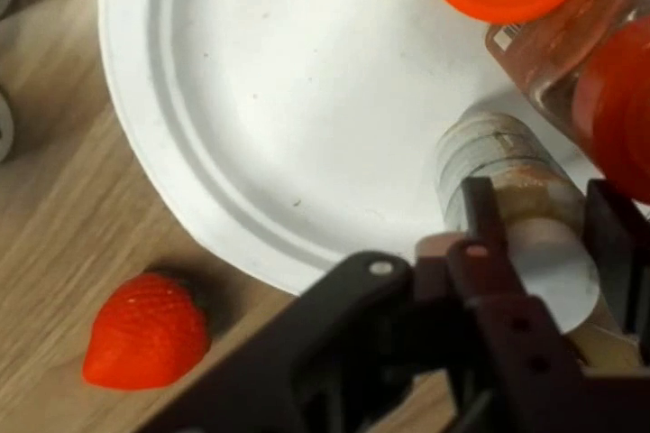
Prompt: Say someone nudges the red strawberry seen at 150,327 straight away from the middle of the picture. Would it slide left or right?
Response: Left.

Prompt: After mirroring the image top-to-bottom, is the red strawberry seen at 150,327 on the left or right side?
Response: Left.

